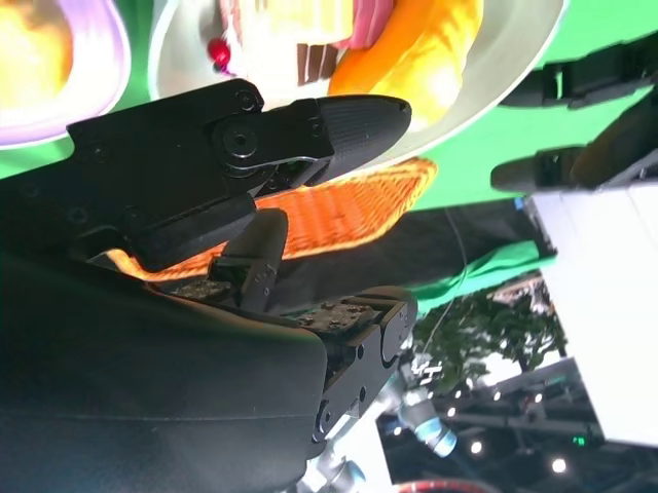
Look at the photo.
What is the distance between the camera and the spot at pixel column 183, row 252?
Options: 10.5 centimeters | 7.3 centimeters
7.3 centimeters
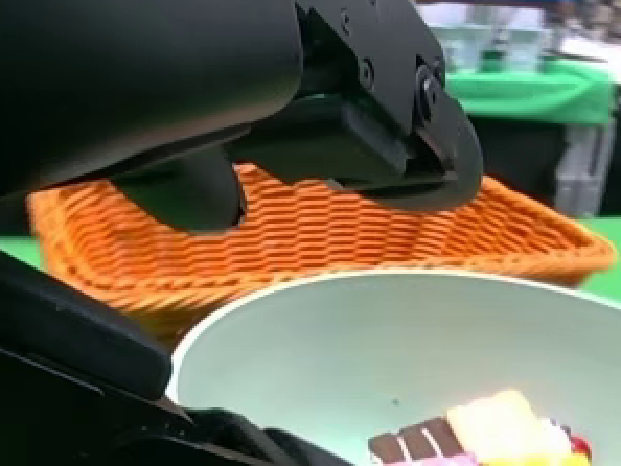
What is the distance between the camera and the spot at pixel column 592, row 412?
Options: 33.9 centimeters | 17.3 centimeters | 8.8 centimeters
33.9 centimeters
